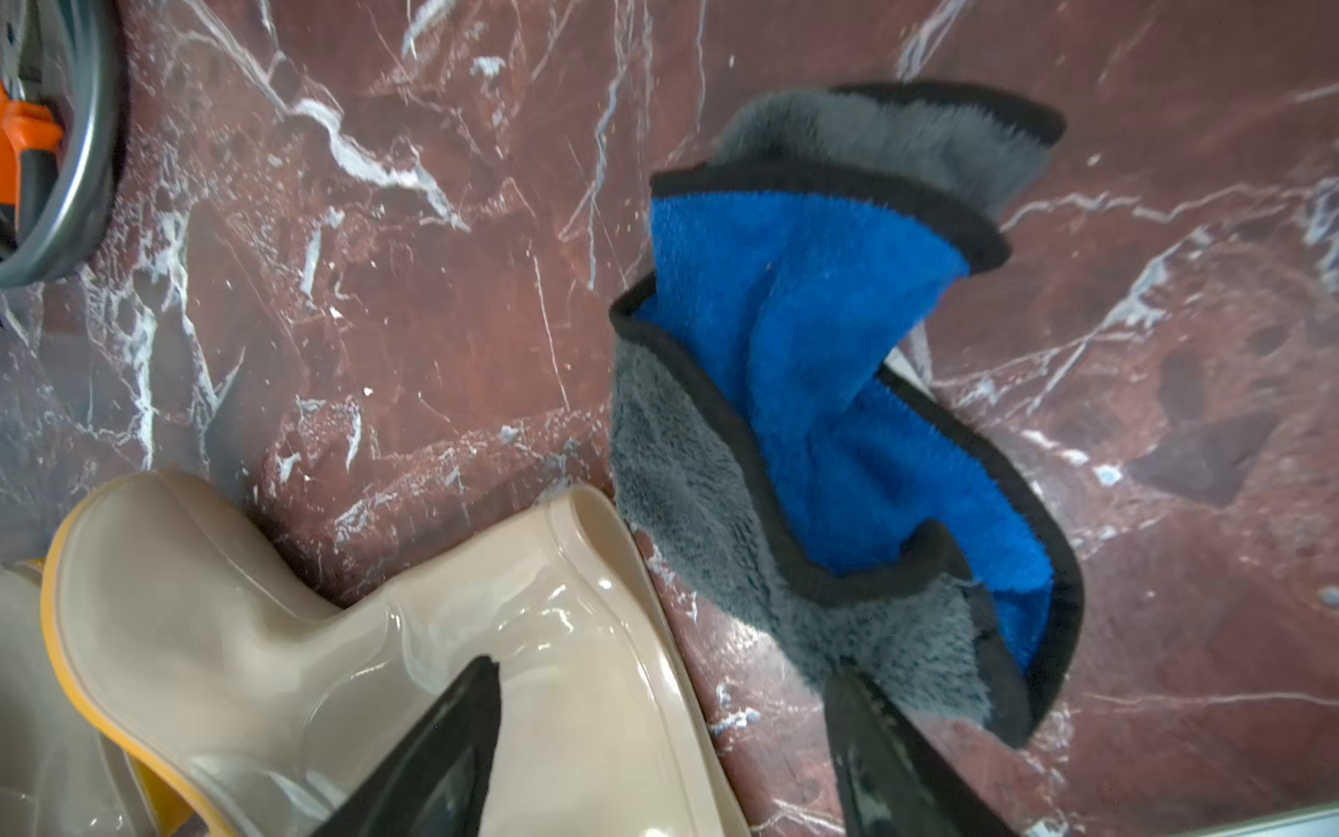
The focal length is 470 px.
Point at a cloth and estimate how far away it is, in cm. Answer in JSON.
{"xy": [819, 406], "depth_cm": 13.9}
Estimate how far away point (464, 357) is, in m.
0.22
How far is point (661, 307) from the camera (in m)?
0.15
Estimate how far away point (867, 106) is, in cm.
12.0
